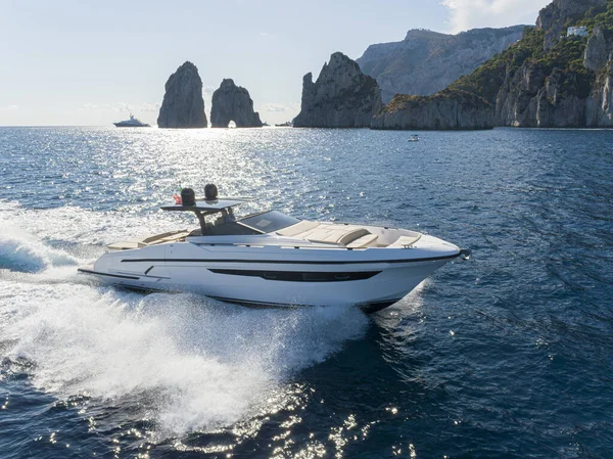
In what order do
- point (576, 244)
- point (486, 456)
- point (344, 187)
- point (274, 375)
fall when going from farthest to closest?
point (344, 187) > point (576, 244) > point (274, 375) > point (486, 456)

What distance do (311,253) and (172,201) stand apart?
72.0ft

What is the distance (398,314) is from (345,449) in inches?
223

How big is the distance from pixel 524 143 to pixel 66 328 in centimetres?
7993

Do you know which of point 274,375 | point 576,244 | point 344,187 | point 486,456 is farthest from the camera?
point 344,187

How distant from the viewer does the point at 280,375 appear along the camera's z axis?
9.23 m

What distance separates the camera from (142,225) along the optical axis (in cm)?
2319

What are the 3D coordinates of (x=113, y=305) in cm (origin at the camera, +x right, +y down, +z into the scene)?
(-567, 223, 1266)

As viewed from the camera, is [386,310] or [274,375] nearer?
[274,375]

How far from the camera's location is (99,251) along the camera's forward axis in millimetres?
17906

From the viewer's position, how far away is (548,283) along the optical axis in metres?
14.1

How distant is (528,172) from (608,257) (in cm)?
2616

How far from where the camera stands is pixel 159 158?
7181 cm

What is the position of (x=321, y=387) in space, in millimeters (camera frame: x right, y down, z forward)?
(308, 3296, 8953)

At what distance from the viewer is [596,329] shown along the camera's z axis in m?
11.1

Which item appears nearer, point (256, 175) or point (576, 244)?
point (576, 244)

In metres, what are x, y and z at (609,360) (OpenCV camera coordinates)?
(6.78, 2.93, 9.63)

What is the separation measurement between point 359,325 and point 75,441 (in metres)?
6.79

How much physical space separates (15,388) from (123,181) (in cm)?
3582

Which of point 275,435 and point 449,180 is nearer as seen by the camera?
point 275,435

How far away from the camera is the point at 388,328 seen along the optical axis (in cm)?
1152

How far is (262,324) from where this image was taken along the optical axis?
11211 millimetres

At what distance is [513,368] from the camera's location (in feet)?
31.1
